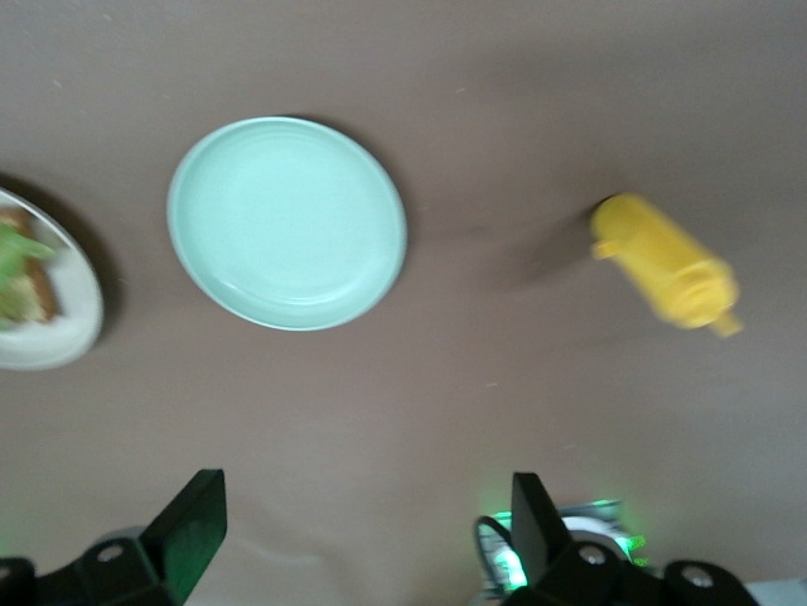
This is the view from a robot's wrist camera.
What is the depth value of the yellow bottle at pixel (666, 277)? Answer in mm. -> about 333 mm
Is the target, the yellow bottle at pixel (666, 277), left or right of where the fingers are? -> right
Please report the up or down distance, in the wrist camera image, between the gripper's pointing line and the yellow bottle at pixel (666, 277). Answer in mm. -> up: 59 mm
